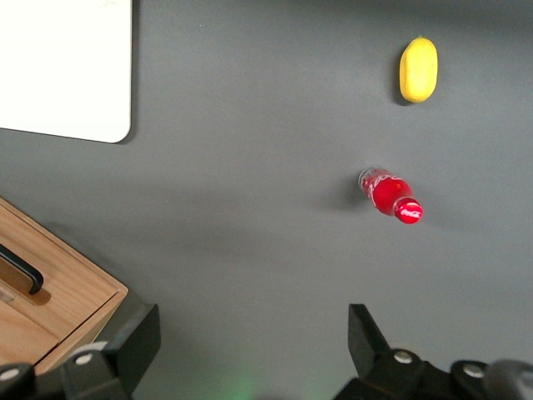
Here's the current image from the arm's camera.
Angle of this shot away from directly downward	15°
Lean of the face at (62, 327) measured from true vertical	2°
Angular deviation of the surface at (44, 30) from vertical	90°
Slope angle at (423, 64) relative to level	11°
